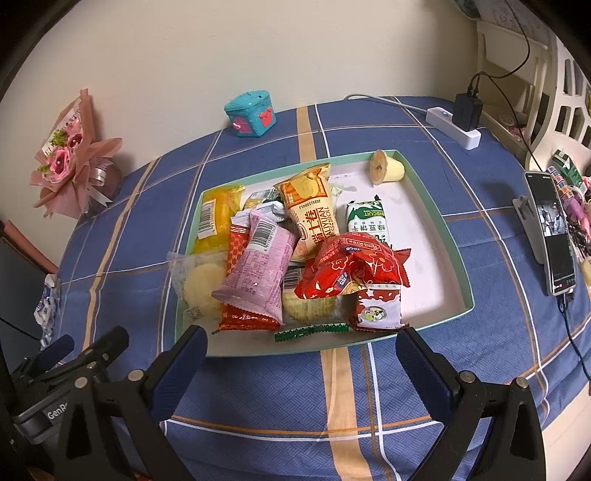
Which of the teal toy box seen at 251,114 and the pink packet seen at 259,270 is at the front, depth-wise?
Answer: the pink packet
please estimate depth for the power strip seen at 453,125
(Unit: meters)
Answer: approx. 0.288 m
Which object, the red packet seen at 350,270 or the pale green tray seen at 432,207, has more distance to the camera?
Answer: the pale green tray
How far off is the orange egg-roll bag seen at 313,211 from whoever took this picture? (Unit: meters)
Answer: approx. 0.204 m
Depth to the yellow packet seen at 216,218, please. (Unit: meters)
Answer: approx. 0.248 m
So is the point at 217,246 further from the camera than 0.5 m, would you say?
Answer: no
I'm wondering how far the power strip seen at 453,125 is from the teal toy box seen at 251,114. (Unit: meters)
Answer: approx. 0.382 m
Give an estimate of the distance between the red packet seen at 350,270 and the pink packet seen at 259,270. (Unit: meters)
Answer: approx. 0.073 m
